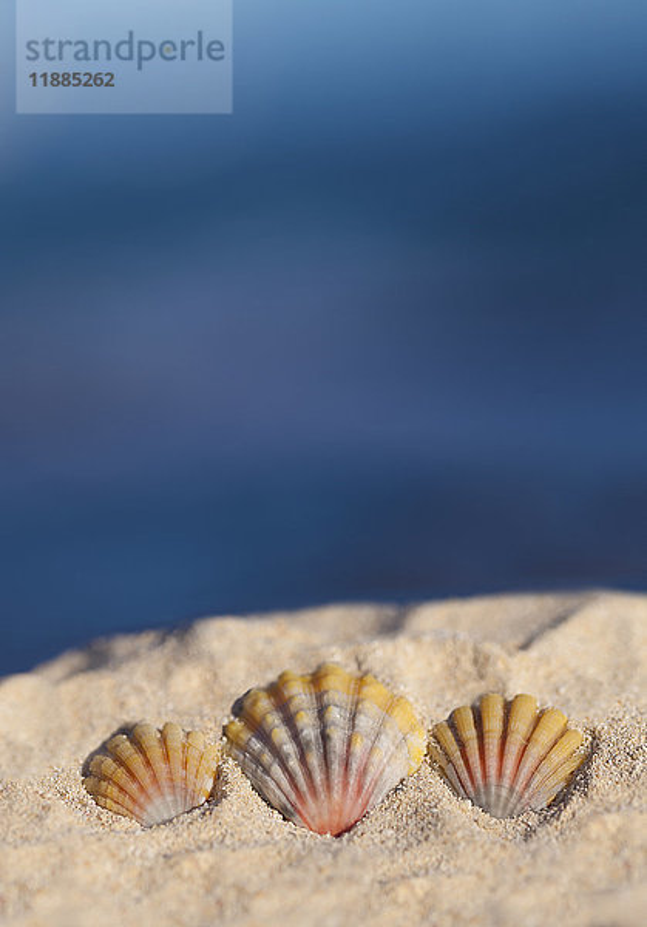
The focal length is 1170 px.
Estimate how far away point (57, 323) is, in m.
0.24
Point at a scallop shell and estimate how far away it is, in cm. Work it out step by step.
Location: (325, 745)
Endpoints: (227, 740), (423, 748)
Apparent size = √((423 − 227)² + (748 − 740)²) = 196 px
Physical size ≈ 3.5 cm
Depth = focal length × physical size ÷ apparent size = 1170 × 3.5 ÷ 196 = 20.9 cm
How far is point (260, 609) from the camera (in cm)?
25.7
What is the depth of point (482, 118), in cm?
23.7
